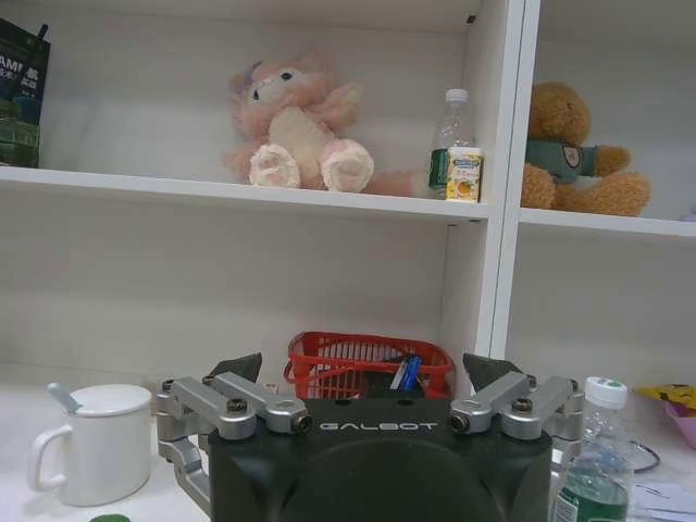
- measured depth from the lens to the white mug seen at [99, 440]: 41.8cm
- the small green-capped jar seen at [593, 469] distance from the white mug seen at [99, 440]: 46.1cm
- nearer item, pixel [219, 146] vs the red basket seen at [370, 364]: the red basket seen at [370, 364]
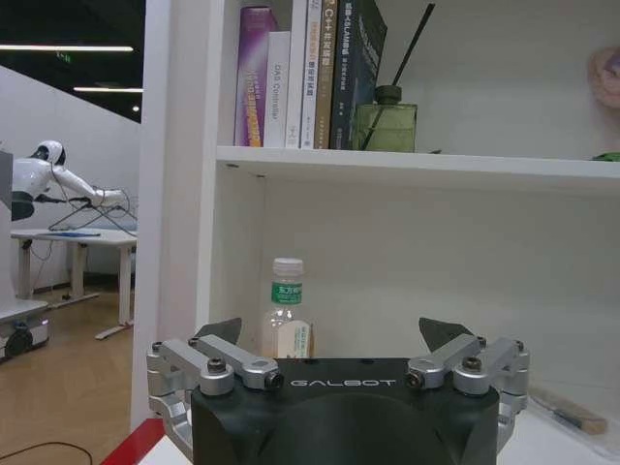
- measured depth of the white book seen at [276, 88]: 52.8cm
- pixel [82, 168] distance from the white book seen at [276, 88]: 467.3cm
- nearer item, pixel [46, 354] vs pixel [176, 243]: pixel [176, 243]
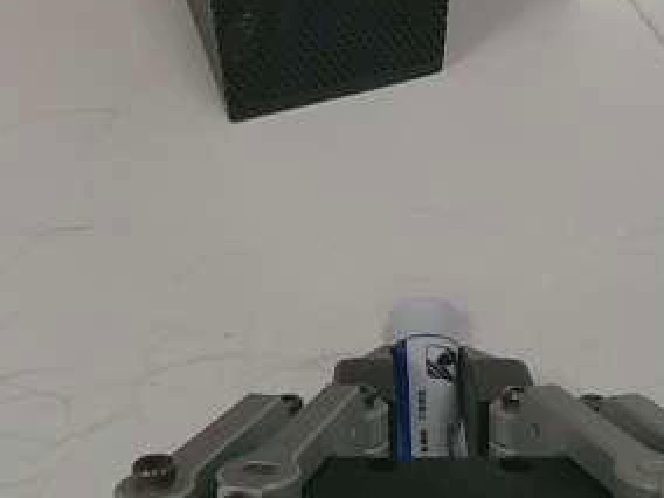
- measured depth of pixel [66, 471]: 22.0cm
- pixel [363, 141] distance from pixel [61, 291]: 9.7cm
